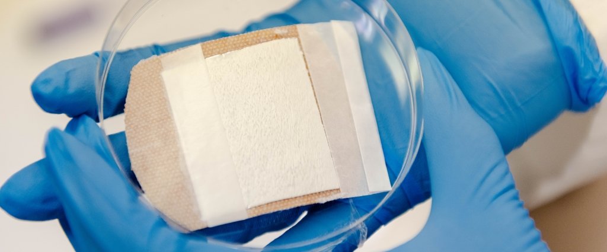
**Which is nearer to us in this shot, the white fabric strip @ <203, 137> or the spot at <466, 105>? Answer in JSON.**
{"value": "white fabric strip @ <203, 137>"}

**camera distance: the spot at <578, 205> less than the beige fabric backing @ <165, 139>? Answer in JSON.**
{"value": false}

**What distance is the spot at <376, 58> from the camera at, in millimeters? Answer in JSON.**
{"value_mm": 196}

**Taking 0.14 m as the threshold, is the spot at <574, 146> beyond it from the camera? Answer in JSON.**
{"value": true}

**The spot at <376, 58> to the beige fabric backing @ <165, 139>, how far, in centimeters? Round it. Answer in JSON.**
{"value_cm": 7}

